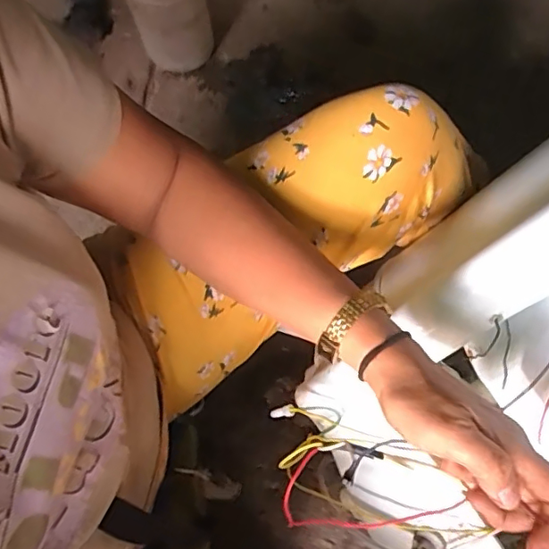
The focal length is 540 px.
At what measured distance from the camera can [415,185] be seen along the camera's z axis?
1.388 ft

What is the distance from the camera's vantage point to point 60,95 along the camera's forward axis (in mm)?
292

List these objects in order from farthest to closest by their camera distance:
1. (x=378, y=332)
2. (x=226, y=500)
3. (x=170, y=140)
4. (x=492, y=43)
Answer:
1. (x=492, y=43)
2. (x=226, y=500)
3. (x=170, y=140)
4. (x=378, y=332)

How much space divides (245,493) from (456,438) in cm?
52.9

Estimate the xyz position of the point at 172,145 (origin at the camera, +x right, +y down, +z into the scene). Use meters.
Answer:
(-0.074, -0.094, 0.392)

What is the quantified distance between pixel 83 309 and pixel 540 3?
1.088 metres

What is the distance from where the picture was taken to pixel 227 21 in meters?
1.124

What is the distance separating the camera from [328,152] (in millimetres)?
413

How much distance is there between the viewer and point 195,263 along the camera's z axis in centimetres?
40.0

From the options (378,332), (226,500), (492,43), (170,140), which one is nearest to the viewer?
(378,332)

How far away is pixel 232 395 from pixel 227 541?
18.8 cm

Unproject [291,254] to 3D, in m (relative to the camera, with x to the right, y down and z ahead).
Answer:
(0.012, -0.014, 0.364)

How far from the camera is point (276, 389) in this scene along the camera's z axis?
0.787 meters

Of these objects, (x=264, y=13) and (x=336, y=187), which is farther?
(x=264, y=13)

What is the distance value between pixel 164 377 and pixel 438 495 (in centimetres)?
24.8

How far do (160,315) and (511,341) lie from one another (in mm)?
289

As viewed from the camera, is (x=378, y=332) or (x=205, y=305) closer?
(x=378, y=332)

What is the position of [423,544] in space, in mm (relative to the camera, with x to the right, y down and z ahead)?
(118, 212, 421)

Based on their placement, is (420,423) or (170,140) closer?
(420,423)

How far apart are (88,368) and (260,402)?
0.506 m

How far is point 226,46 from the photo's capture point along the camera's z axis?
1.012 meters

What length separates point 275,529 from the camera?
738mm

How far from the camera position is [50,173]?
31.9 cm
